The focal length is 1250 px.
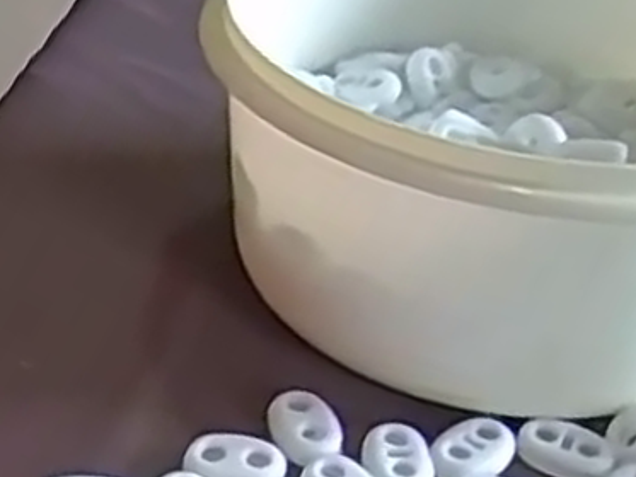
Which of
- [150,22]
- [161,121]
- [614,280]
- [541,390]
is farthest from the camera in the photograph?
[150,22]

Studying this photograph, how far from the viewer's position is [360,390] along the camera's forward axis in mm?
300

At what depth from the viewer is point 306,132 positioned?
0.267 metres

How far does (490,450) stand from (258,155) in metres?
0.086

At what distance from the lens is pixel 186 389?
0.301 m

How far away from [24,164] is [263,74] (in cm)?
13.4

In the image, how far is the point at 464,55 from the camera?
36.9 cm

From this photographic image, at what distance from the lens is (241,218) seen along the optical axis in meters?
0.318

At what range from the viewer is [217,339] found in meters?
0.319

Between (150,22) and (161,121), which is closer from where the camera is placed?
(161,121)

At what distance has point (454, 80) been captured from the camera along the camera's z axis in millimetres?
363

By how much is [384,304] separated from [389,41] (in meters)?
0.115

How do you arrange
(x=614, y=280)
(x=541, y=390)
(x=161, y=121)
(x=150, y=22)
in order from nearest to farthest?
(x=614, y=280) → (x=541, y=390) → (x=161, y=121) → (x=150, y=22)

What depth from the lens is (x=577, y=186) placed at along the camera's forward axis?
9.68 inches

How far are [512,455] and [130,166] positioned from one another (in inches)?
6.28

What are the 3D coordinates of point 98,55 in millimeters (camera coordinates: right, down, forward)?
(-79, -66, 449)

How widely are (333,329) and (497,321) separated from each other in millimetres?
44

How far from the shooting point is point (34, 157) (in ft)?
1.265

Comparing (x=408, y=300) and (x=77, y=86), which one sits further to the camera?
(x=77, y=86)

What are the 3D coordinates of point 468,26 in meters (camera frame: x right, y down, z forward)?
(0.044, -0.062, 0.369)

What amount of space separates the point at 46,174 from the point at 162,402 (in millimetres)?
111

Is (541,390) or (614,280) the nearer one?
(614,280)

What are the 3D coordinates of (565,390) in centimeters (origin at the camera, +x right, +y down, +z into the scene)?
(5.8, 3.6, 29.1)
